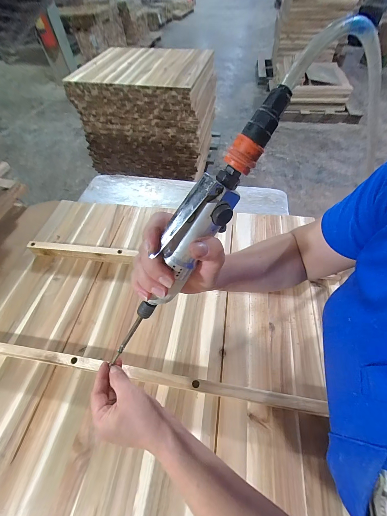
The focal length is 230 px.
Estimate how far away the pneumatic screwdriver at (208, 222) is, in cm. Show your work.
Opposite edges: (290, 99), (123, 339)
Actual size across the view ≈ 27.2 cm
Size in pixels = √((290 − 123)² + (339 − 99)²) = 292 px
Depth = focal length × actual size / size in pixels = 230 × 27.2 / 292 = 21.4 cm
